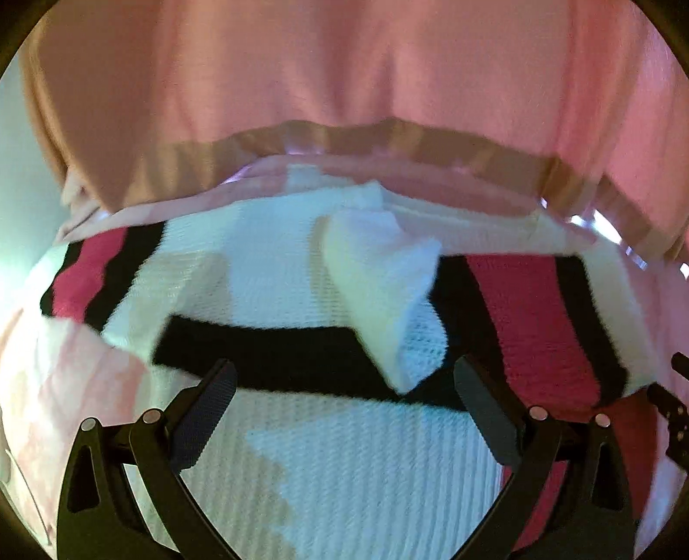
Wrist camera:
For the knit sweater at column 344, row 475 and the surface at column 135, row 368, which is farther from the camera? Reply in plain English. Probably the surface at column 135, row 368.
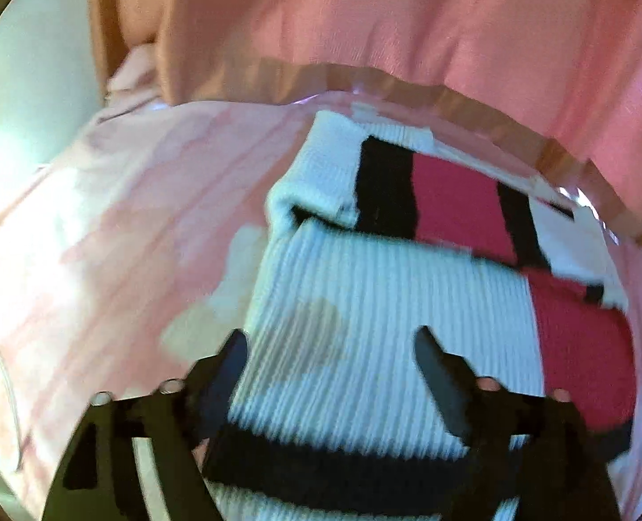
For the ribbed knit garment at column 375, row 297 and the surface at column 423, row 158, which is farther from the camera? Reply in plain English. Probably the surface at column 423, row 158.
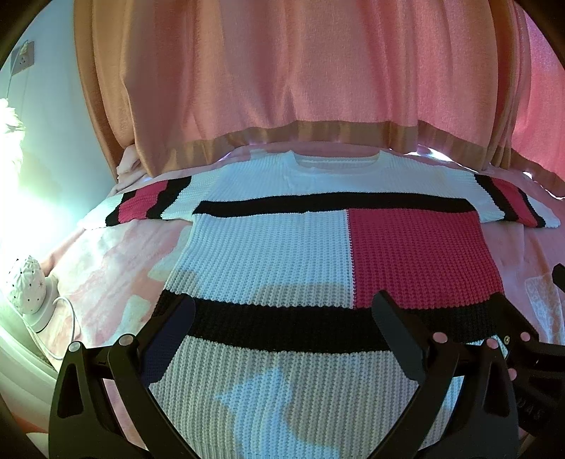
For the knitted sweater at column 275, row 247 and the pink curtain at column 318, row 71, which is farther from the camera? Reply in plain English. Probably the pink curtain.
